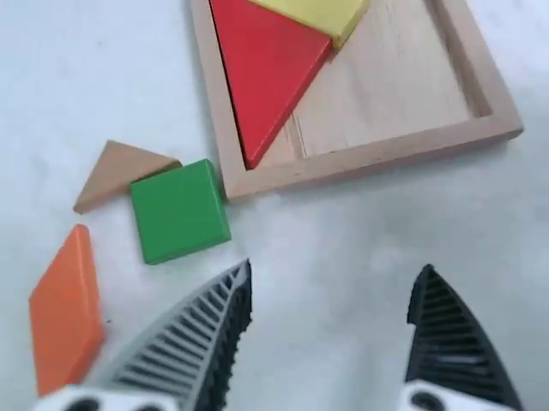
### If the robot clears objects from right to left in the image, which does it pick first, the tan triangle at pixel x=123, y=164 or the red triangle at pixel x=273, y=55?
the red triangle

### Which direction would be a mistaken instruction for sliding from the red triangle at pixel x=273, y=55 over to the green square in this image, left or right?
right

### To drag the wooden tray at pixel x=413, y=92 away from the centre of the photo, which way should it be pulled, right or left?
right

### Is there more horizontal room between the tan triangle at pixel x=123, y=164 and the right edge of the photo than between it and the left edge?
yes

